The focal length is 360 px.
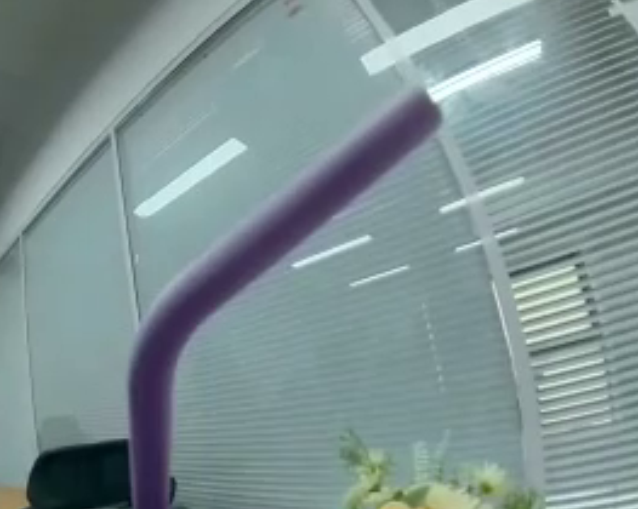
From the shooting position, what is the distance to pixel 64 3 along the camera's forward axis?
6.121 feet

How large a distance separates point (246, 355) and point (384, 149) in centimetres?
100.4

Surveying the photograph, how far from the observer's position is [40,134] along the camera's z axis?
189.8 cm

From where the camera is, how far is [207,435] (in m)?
1.008

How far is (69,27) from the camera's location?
1948 mm

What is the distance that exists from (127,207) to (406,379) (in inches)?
47.01

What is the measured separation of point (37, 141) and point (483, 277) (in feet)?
8.196

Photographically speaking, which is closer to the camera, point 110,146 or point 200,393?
point 200,393

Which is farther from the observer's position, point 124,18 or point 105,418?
point 124,18

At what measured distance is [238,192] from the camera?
1.128m

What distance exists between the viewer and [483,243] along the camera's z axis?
0.825 metres

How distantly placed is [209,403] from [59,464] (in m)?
0.503

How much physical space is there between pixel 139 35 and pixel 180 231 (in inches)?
43.41

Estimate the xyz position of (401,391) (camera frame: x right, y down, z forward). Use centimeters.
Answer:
(19.6, 29.2, 83.1)

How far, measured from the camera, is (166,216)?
1.250 metres

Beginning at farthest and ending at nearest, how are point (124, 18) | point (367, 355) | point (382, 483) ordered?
point (124, 18) > point (367, 355) > point (382, 483)

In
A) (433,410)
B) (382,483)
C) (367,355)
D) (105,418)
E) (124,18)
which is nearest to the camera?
(382,483)

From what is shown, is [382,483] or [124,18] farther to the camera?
[124,18]

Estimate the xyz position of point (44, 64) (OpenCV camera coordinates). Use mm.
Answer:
(-1772, -1509, 2059)

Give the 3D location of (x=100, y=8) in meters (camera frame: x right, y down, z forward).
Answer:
(-1.104, -1.547, 1.783)

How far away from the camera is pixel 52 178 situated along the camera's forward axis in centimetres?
171.8

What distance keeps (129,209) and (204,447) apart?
97.1 centimetres

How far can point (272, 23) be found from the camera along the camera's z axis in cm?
118.6
